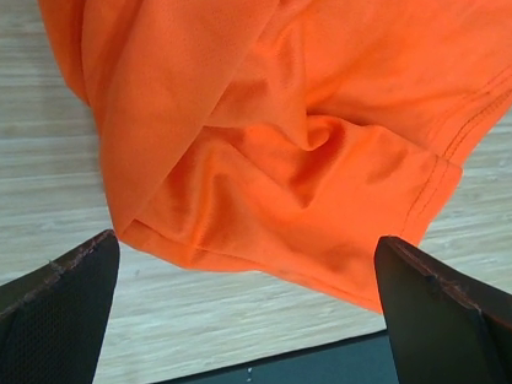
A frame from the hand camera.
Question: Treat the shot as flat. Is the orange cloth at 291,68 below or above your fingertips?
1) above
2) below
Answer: 1

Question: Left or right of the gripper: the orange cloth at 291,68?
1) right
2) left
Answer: 1

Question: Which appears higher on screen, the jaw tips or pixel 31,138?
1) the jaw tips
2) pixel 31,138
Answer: 2

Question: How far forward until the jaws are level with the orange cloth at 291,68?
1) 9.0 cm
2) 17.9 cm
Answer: 1

